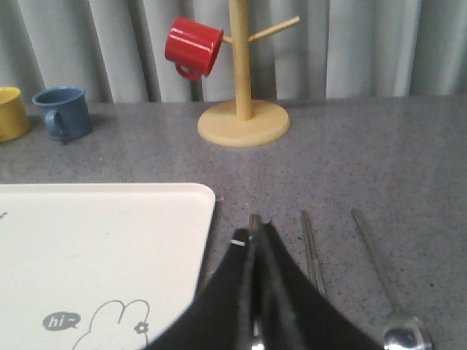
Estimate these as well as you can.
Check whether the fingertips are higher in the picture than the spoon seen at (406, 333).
Yes
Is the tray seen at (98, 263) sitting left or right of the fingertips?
Left
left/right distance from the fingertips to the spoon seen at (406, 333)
11.8 centimetres right
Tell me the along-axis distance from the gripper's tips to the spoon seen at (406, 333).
14.1 centimetres
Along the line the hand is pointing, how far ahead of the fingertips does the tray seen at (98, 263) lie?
22.6 centimetres
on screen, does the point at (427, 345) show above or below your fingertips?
Below
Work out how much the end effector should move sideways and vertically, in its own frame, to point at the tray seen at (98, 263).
15.3 centimetres left; 17.0 centimetres down
